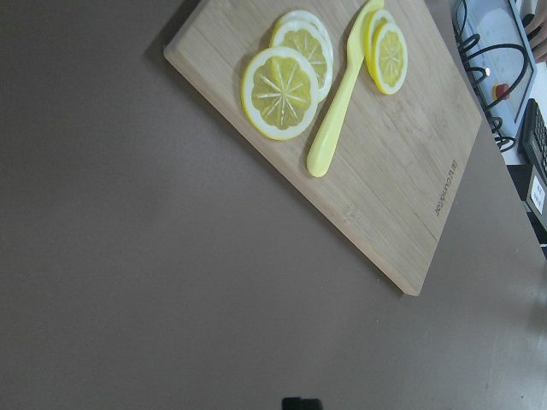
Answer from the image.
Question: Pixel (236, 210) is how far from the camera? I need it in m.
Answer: 0.274

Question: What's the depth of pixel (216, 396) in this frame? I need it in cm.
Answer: 27.0

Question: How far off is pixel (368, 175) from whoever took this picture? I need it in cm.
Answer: 34.1

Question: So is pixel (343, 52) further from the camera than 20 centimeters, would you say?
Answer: Yes

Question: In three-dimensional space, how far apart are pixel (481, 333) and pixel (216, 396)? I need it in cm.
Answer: 43.6

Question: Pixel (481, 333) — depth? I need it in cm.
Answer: 55.3

